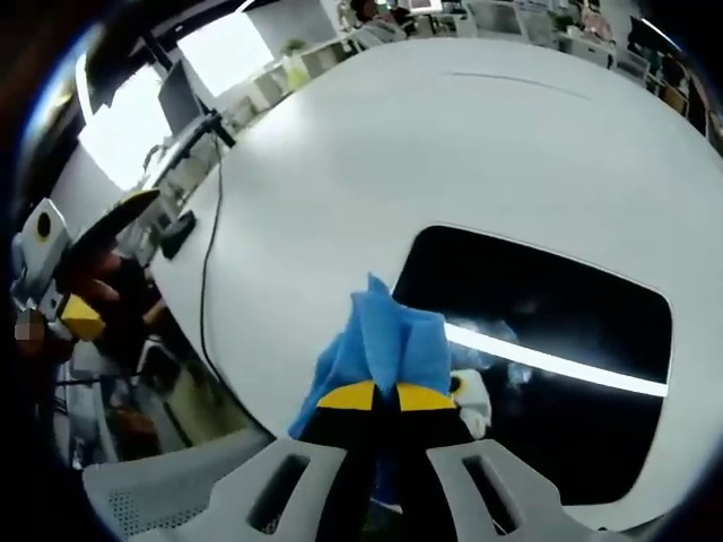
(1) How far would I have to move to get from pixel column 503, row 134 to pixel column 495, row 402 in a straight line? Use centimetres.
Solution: 25.5
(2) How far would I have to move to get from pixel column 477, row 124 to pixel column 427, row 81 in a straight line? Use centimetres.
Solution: 20.0
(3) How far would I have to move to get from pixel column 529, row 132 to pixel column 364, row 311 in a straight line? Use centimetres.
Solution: 26.5
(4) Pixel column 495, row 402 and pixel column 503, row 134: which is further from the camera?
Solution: pixel column 503, row 134
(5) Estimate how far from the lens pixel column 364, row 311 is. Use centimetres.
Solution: 12.6
